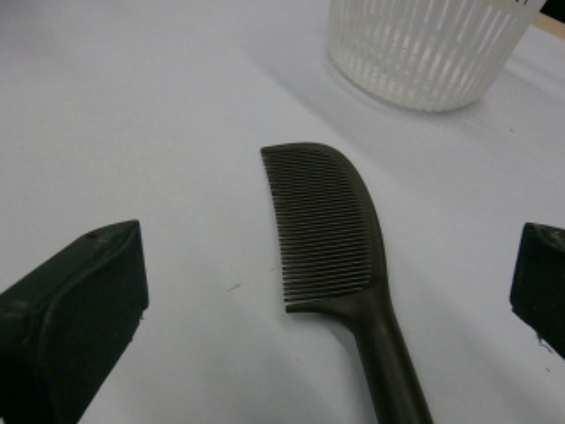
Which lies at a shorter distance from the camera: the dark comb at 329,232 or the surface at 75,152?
the dark comb at 329,232
